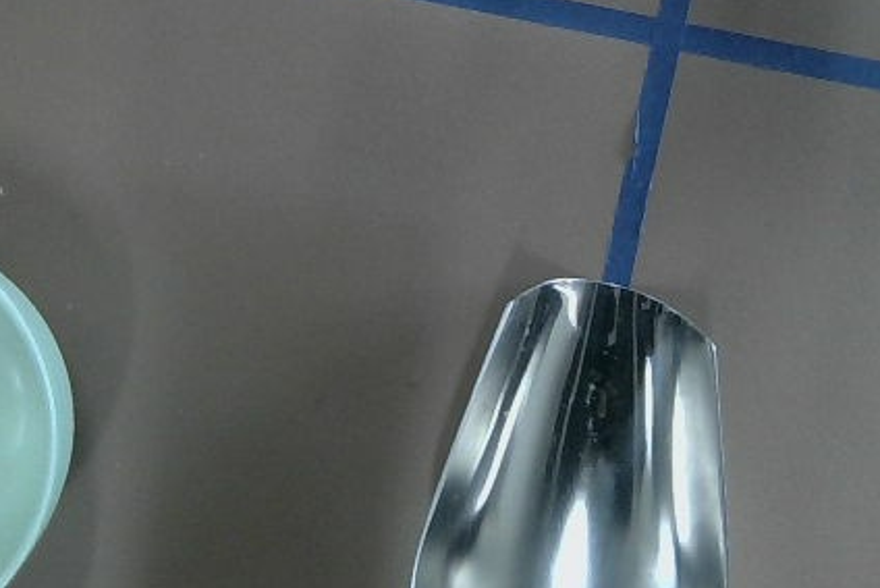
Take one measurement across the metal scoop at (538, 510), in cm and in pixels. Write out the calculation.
True size ~ 9.6 cm
Edges: (430, 510), (723, 510)
Size in pixels = 723 - 430 = 293 px
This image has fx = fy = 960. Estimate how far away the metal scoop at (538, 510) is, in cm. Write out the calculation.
Distance from the camera = focal length * true size / size in pixels = 960 * 9.6 / 293 = 31.5 cm
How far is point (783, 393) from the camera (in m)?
0.332
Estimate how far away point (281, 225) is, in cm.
33.9
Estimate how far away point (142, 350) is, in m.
0.340
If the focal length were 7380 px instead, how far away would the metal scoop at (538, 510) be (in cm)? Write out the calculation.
Distance from the camera = focal length * true size / size in pixels = 7380 * 9.6 / 293 = 241.8 cm
